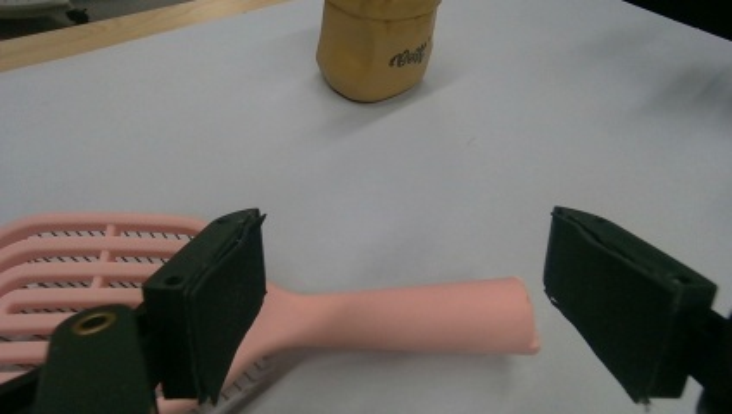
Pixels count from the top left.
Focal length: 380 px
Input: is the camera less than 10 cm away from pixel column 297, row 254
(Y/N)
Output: N.
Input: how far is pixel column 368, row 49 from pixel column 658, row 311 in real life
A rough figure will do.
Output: About 22 cm.
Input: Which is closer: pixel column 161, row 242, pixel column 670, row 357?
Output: Pixel column 670, row 357.
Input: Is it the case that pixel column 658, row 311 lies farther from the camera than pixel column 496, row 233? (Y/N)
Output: N.
